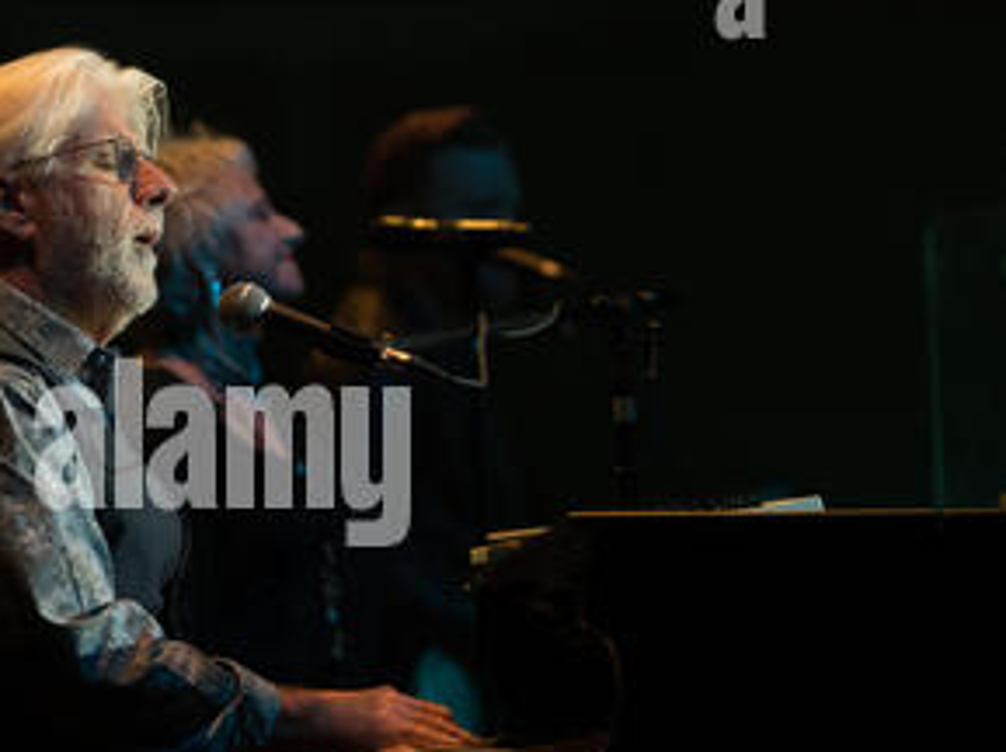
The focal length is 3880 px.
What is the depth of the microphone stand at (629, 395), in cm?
627.0
